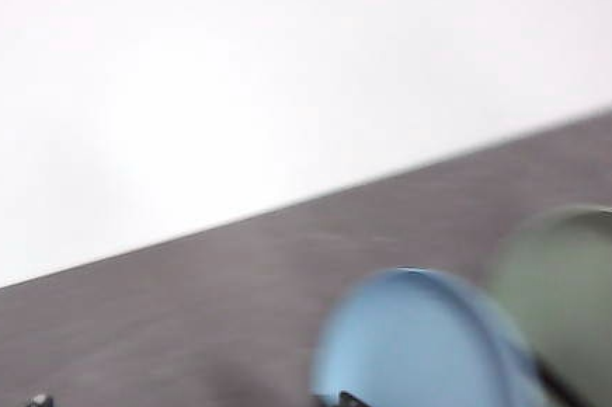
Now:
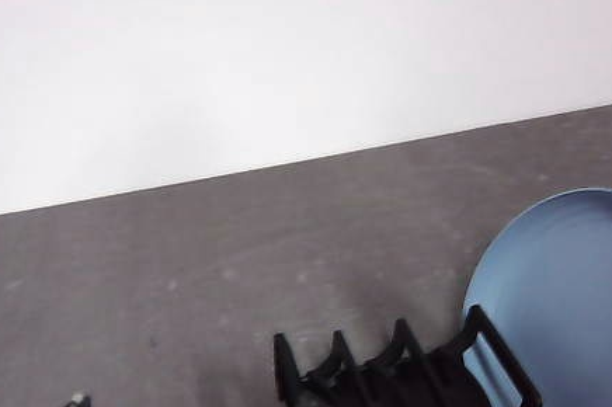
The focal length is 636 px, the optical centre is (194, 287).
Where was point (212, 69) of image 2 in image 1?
[49, 166]
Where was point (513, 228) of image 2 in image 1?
[347, 309]
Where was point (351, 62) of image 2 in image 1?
[190, 146]
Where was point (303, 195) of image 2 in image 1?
[162, 281]
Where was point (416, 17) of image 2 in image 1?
[245, 98]
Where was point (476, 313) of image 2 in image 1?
[323, 401]
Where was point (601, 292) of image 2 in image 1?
[433, 370]
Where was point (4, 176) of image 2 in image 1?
out of view
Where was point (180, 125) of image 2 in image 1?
[25, 224]
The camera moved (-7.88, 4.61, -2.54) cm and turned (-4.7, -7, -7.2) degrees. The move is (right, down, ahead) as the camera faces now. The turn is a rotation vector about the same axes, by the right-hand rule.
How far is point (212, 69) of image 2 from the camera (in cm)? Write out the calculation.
Same point in image 1: (49, 166)
Lens distortion: small
With the camera's turn undone = (49, 166) rotated by (4.7, 7, 7.2) degrees = (146, 101)
Shift in x = 146 - 212 = -66 px
Pixels from centre = 146 - 194 = -48 px
Depth = (focal length * move right - pixels from centre * move ahead) / shift = (636 * (-7.88) - (-48) * (-2.54)) / (-66) = (-5011.68 - 121.92) / (-66) = -5133.6 / (-66) = 77.8 cm
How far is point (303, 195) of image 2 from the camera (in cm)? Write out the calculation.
Same point in image 1: (162, 281)
Lens distortion: small
With the camera's turn undone = (162, 281) rotated by (4.7, 7, 7.2) degrees = (244, 230)
Shift in x = 244 - 303 = -59 px
Pixels from centre = 244 - 194 = 50 px
Depth = (focal length * move right - pixels from centre * move ahead) / shift = (636 * (-7.88) - 50 * (-2.54)) / (-59) = (-5011.68 - (-127)) / (-59) = -4884.68 / (-59) = 82.8 cm
